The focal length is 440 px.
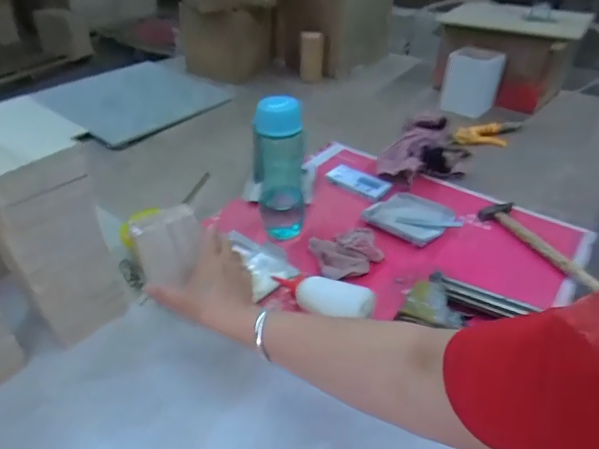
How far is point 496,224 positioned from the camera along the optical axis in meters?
0.78

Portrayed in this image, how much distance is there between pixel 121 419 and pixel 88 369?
8.8 cm

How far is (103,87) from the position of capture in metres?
1.27

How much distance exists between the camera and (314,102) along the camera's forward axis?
1.51 m

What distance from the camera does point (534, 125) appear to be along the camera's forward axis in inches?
44.27

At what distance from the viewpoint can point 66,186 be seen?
1.494ft

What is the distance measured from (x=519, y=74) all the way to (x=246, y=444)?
1.08m

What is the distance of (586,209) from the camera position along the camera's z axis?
47.86 inches

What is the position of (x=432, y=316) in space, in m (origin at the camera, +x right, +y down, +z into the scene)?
(0.163, 0.113, 0.535)

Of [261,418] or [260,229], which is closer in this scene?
[261,418]

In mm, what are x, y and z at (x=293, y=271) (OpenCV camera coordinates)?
(-10, 74, 687)

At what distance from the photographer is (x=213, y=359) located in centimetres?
51.8

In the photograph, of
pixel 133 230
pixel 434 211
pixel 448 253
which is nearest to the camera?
pixel 133 230

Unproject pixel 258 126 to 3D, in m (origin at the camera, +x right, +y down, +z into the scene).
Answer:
(-0.060, -0.144, 0.646)

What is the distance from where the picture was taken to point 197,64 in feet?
5.54

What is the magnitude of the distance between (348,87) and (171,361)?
114.6 cm

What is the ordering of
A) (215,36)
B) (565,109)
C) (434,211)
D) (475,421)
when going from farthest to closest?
(215,36), (565,109), (434,211), (475,421)

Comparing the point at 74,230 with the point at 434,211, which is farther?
the point at 434,211

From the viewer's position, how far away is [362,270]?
0.69m

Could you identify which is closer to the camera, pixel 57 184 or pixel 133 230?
pixel 57 184

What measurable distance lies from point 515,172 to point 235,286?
0.87m

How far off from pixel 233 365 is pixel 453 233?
1.473 feet

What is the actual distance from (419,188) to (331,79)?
0.70m
